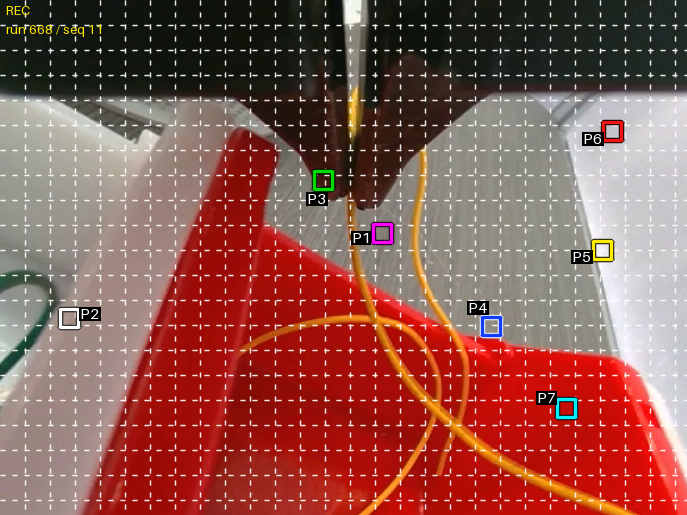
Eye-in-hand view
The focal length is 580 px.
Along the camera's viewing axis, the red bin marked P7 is 15.7 cm out.
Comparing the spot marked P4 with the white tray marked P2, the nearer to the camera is the white tray marked P2.
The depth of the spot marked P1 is 28.9 cm.
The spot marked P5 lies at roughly 53.5 cm from the camera.
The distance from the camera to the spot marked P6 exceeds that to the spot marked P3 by 57.0 cm.
